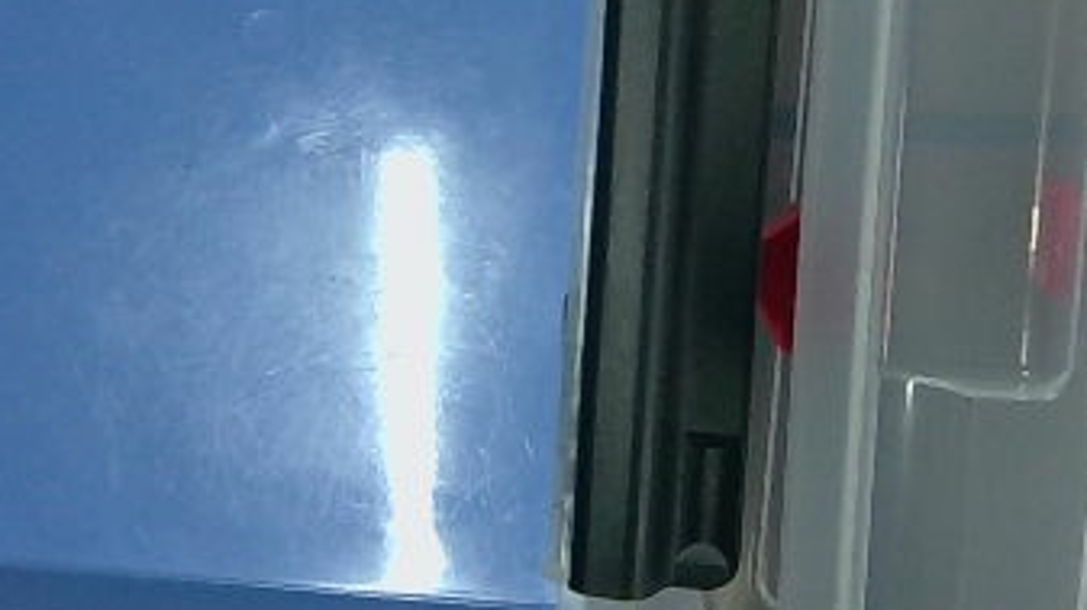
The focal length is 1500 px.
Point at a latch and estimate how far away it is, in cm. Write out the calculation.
Location: (672, 121)
Edge pixels: (595, 116), (775, 126)
Apparent size = √((775 − 595)² + (126 − 116)²) = 180 px
Physical size ≈ 3.4 cm
Distance = focal length × physical size ÷ apparent size = 1500 × 3.4 ÷ 180 = 28.3 cm
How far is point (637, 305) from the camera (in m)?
0.28
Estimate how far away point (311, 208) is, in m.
0.46
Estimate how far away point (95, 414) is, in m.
0.46
